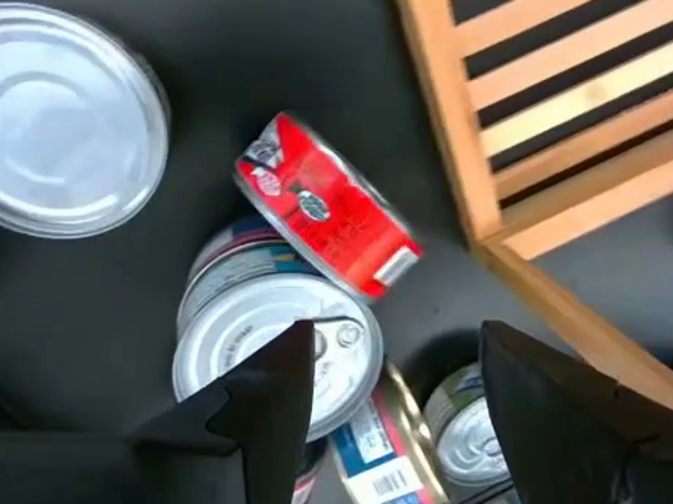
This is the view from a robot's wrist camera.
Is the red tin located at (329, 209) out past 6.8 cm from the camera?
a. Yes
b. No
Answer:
a
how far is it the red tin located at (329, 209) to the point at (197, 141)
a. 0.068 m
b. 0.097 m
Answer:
b
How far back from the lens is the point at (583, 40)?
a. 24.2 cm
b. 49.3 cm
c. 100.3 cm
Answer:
a
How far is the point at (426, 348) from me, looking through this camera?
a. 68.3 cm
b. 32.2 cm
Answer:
b
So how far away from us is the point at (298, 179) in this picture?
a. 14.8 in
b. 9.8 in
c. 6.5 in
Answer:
c
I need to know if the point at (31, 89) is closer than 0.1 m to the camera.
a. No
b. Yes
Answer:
a
